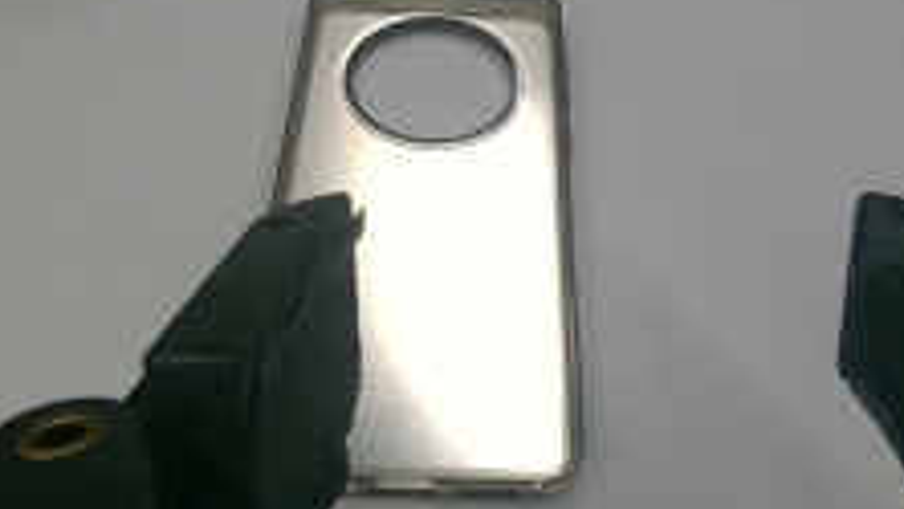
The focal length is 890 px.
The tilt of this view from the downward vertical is 35°.
